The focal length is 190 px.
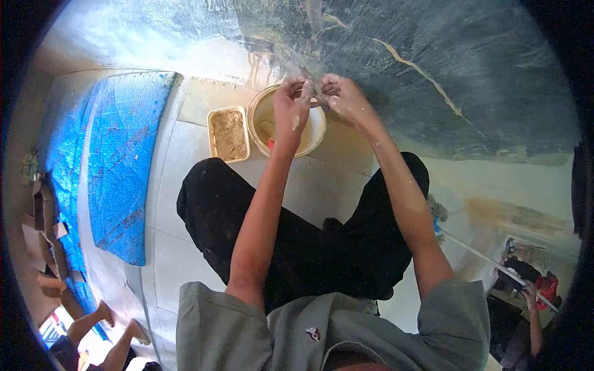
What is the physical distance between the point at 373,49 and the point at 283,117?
201 mm

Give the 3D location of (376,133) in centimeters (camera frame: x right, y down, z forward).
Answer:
(12.6, -8.7, 26.6)

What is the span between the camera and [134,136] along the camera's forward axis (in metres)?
0.475

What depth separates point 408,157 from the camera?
0.364 metres

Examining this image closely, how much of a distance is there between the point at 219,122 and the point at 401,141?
1.920ft

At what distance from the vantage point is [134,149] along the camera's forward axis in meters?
0.480

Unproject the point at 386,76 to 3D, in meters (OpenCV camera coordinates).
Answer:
(0.181, -0.224, 0.295)

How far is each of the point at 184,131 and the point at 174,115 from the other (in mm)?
79

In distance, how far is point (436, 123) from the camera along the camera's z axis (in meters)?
0.370

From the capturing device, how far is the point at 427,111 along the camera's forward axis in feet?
1.126

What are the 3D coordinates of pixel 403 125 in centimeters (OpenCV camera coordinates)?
(30.8, -18.4, 45.5)

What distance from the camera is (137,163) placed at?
492 mm

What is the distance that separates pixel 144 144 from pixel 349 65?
659mm

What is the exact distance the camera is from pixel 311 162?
0.669m

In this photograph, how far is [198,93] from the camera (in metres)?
0.533

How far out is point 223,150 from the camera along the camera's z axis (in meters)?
0.553
